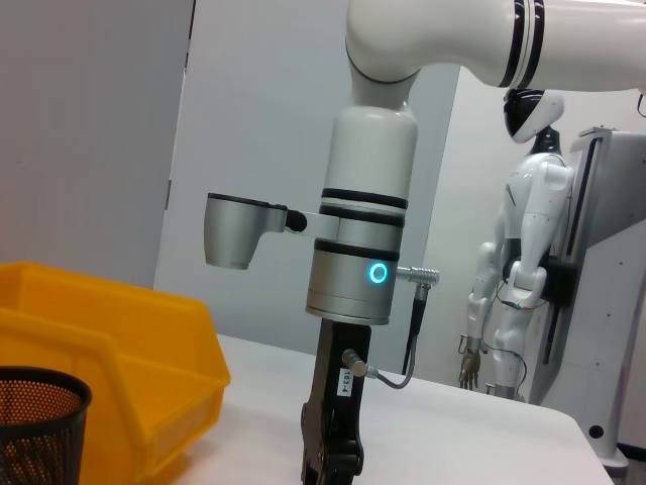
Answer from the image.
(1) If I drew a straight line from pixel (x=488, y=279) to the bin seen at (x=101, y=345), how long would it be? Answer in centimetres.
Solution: approximately 203 cm
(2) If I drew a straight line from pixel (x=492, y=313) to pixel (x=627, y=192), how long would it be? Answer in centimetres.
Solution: approximately 69 cm
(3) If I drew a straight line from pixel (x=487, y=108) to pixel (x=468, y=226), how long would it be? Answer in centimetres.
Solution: approximately 51 cm
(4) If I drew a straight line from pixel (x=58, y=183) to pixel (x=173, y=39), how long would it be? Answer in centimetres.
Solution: approximately 28 cm
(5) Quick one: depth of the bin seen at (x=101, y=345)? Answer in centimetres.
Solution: approximately 40 cm
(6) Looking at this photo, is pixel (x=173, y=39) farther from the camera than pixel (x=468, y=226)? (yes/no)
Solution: no
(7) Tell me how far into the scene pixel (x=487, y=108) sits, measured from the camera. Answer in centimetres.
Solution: approximately 262 cm
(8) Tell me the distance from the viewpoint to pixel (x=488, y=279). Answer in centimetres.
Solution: approximately 227 cm
